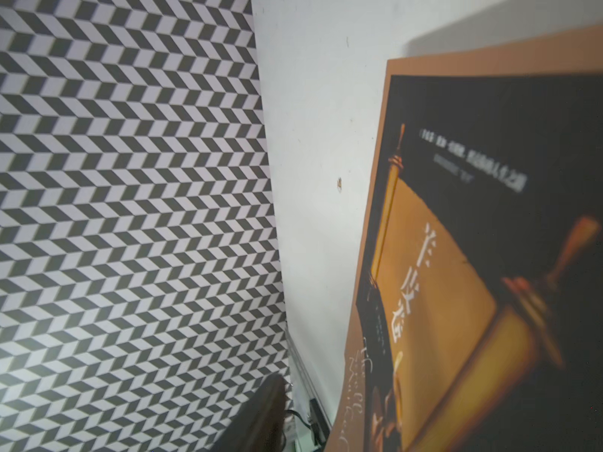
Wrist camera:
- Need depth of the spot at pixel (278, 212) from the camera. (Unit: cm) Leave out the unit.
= 46.4
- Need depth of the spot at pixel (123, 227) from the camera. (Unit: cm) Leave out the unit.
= 47.0
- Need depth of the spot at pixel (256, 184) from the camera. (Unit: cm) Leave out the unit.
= 52.4
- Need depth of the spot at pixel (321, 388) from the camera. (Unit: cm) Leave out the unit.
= 36.9
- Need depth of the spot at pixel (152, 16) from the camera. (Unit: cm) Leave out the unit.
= 41.9
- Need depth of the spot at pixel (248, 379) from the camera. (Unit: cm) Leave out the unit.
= 61.6
